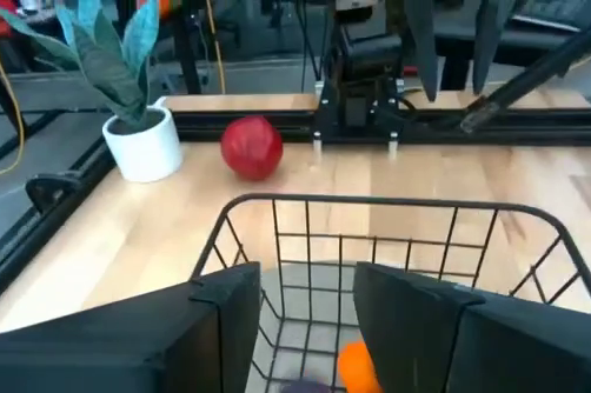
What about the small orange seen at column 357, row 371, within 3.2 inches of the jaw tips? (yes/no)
no

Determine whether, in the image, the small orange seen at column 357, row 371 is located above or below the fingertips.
below

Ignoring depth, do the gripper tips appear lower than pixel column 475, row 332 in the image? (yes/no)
no

